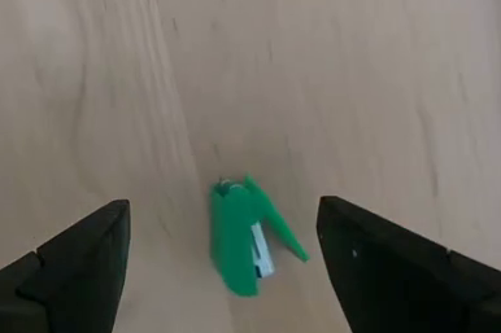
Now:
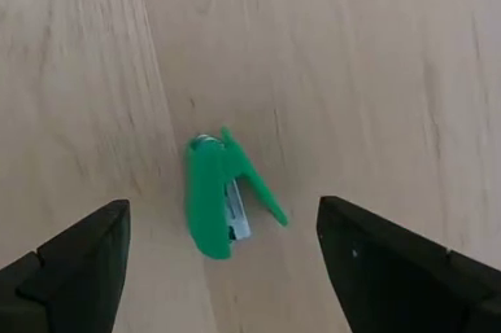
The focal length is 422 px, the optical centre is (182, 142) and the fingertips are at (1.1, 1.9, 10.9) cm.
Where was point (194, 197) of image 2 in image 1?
[224, 241]
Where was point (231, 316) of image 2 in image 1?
out of view
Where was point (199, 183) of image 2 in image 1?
[229, 228]
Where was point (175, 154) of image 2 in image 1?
[202, 200]
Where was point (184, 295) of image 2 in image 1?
[211, 331]
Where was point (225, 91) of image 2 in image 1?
[245, 139]
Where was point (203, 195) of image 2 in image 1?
[230, 237]
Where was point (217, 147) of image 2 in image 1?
[242, 192]
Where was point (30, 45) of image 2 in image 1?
[66, 100]
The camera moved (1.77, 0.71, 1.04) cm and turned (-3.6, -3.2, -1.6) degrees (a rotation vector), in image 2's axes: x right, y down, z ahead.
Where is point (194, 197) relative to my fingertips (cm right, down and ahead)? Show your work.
In image 1: (224, 241)
Lens distortion: small
Corrected for the turn = (224, 241) rotated by (3.6, 3.2, 1.6) degrees = (245, 215)
Shift in x = 245 - 194 = 51 px
Pixels from centre = 245 - 182 = 63 px
Depth = (focal length × move right - pixels from centre × move ahead) / shift = (422 × 1.77 - 63 × 1.04) / 51 = (746.94 - 65.52) / 51 = 681.42 / 51 = 13.4 cm
Right of the camera = (x - centre x) × depth / focal length = (194 - 182) × 13.4 / 422 = 0.4 cm
Down from the camera = (y - centre y) × depth / focal length = (197 - 142) × 13.4 / 422 = 1.7 cm
Offset = (right, down, depth) - fingertips = (0.4, 1.7, 13.4) - (1.1, 1.9, 10.9) = (-0.7, -0.2, 2.5) cm
Would the fingertips close on that exact spot? no
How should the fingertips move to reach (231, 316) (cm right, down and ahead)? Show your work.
In image 1: out of view, so can't triangulate
Depth by eye ≈ 15.6 cm
Right of the camera = (x - centre x) × depth / focal length = (231 - 182) × 15.6 / 422 = 1.8 cm
Down from the camera = (y - centre y) × depth / focal length = (316 - 142) × 15.6 / 422 = 6.4 cm
Offset = (right, down, depth) - fingertips = (1.8, 6.4, 15.6) - (1.1, 1.9, 10.9) = (0.7, 4.5, 4.7) cm
Would the fingertips close on that exact spot? no
